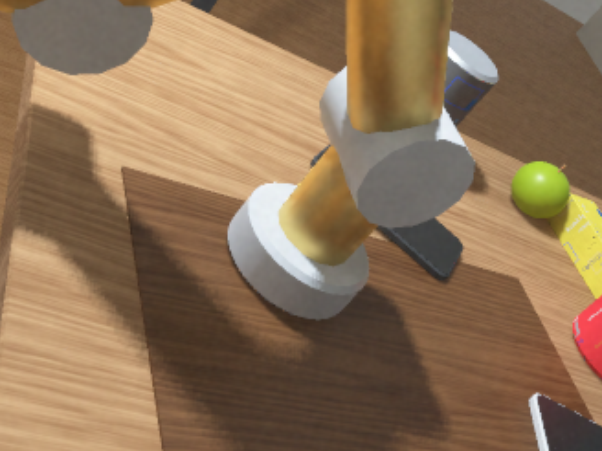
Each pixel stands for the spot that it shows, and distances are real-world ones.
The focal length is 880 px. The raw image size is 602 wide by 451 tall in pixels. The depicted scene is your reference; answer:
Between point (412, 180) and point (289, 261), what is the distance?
0.319 feet

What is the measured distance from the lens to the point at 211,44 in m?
0.78

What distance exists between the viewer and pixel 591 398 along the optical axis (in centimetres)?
74.4

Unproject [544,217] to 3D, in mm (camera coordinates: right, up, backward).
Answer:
(250, 9, -911)

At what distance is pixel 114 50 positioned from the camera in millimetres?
497

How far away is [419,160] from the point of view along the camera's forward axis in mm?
511

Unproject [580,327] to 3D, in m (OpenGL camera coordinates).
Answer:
(0.247, -0.089, -0.787)

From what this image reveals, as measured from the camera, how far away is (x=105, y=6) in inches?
18.64

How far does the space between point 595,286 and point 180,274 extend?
0.50 meters

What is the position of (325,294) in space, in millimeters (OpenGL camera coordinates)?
(16, -44, -572)

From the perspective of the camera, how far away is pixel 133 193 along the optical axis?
577mm

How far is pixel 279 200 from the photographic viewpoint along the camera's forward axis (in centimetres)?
60.5

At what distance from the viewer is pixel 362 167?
1.684 ft

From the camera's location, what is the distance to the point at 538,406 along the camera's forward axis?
0.67 metres
